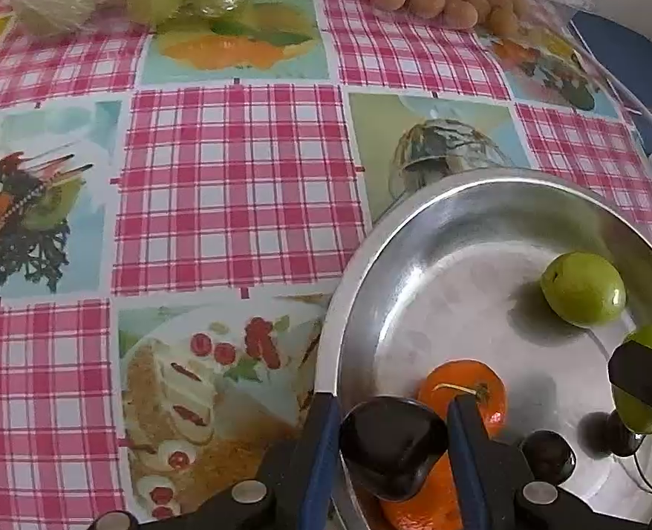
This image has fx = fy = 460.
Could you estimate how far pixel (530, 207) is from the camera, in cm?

23 cm.

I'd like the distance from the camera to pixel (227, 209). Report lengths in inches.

9 in.

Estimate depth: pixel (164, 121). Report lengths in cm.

23 cm.

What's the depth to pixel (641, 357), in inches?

5 in.

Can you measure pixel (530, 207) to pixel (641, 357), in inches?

4 in.

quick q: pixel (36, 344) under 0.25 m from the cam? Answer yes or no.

Yes.

